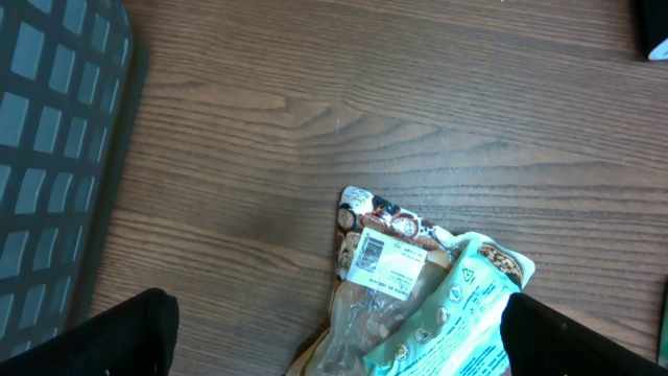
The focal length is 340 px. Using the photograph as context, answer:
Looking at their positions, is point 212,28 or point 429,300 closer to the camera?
point 429,300

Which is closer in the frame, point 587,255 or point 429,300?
point 429,300

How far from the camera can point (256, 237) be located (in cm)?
28.0

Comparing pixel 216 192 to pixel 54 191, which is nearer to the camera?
pixel 54 191

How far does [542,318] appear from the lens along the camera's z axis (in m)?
0.078

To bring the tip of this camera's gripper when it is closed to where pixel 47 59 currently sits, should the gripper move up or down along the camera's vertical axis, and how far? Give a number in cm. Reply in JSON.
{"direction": "up", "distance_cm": 10.4}

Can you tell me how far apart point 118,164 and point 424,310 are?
0.896 ft

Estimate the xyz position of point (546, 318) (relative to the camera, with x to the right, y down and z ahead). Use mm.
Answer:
(48, 30, 77)

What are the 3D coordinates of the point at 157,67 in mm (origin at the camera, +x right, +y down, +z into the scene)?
(-156, -107, 294)

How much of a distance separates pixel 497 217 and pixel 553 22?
0.562 feet

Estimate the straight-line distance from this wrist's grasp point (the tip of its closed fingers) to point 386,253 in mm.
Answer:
153

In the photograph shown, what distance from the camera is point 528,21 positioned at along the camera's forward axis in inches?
11.12

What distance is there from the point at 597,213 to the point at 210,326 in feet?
1.072

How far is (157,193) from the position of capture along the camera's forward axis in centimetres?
28.6

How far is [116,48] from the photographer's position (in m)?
0.235

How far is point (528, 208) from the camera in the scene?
272mm

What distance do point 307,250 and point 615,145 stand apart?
0.866 ft

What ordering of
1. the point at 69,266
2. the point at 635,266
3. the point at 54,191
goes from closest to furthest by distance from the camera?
the point at 54,191 < the point at 69,266 < the point at 635,266

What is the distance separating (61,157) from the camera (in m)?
0.205

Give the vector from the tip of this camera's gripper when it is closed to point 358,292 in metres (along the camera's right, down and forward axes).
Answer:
(0.017, 0.040, 0.146)

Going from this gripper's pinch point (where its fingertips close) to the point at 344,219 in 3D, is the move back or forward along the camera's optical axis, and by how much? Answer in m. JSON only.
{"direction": "forward", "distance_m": 0.161}

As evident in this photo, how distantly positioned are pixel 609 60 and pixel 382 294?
26.7 cm

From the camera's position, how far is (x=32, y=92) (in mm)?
176

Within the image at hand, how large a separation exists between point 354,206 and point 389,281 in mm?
60

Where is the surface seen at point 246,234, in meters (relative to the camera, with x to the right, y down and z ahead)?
(-0.074, 0.037, 0.281)

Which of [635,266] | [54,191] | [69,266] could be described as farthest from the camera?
[635,266]

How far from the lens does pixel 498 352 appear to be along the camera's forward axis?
0.738 ft
